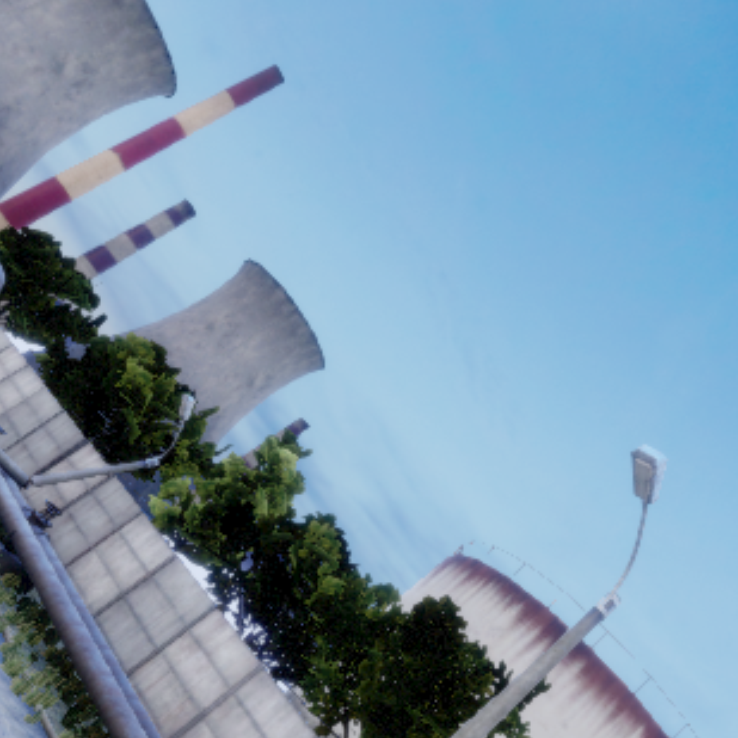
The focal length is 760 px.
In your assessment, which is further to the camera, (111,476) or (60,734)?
(111,476)

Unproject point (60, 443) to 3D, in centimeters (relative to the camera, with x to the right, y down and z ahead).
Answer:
(-1131, 319, 3123)

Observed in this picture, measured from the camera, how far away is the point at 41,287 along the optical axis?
52.8 m

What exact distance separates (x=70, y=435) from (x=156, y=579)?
392 inches

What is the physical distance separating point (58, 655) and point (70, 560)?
6565 mm

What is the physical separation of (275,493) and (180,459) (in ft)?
17.7

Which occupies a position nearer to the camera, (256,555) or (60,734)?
(60,734)

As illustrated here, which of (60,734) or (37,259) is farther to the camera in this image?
(37,259)

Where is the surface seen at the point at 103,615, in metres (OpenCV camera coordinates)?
(-7.58, 7.39, 23.00)

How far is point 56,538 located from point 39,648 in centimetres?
752

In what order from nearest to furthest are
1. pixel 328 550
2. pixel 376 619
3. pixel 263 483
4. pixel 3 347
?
pixel 376 619 → pixel 328 550 → pixel 263 483 → pixel 3 347

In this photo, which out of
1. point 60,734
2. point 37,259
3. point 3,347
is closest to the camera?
point 60,734

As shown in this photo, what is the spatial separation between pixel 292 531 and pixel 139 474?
13713mm

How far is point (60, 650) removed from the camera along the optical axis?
767 inches

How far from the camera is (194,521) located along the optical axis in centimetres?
3334

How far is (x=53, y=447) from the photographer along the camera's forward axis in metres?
31.2

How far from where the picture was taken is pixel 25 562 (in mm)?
21193

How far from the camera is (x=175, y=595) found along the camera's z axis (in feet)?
74.0

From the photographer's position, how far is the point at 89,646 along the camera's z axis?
58.8 feet

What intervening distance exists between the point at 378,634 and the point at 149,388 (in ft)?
70.7

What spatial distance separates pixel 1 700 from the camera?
1475cm

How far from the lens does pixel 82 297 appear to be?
169 ft

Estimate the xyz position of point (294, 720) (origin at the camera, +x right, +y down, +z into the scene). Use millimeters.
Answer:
(-1742, 8465, 17633)
